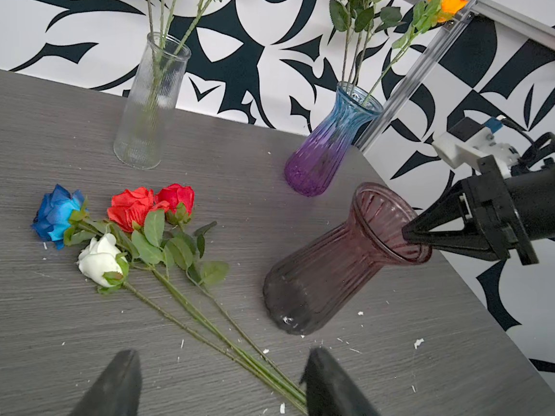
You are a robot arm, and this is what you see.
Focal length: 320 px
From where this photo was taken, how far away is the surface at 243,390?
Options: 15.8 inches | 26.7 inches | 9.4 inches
15.8 inches
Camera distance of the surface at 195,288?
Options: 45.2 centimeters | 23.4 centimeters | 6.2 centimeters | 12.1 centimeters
45.2 centimeters
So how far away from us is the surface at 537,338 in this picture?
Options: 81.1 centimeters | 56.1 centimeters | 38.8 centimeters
81.1 centimeters
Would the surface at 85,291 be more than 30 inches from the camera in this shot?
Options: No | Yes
No
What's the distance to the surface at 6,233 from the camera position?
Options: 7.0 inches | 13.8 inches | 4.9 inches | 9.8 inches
13.8 inches
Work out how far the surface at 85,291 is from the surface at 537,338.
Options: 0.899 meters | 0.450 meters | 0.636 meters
0.899 meters
